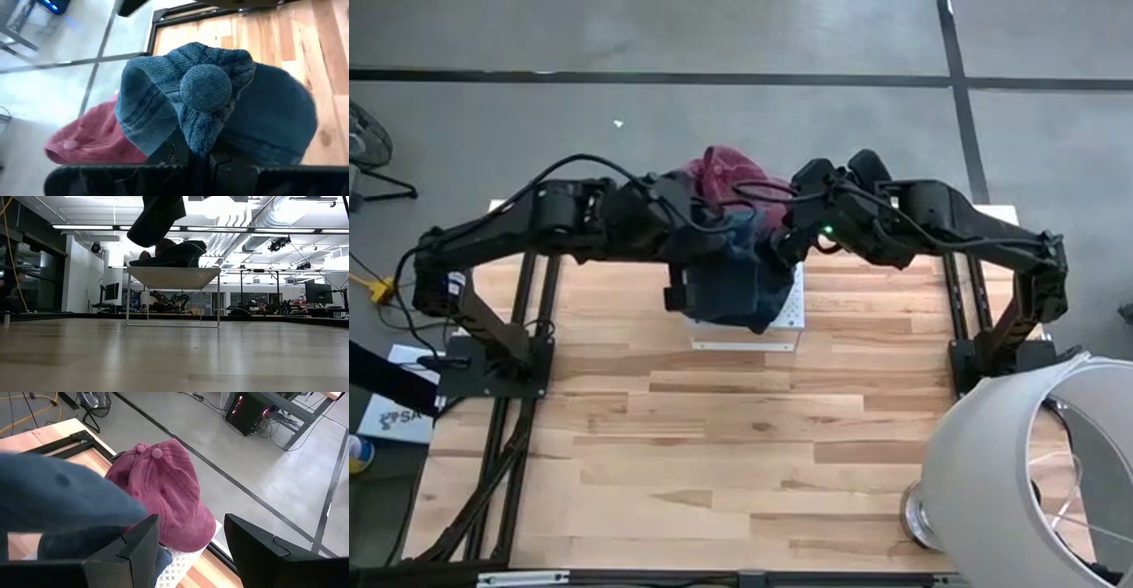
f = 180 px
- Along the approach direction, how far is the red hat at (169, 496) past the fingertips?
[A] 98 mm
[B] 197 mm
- [B]
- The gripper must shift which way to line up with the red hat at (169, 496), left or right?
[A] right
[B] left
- [B]
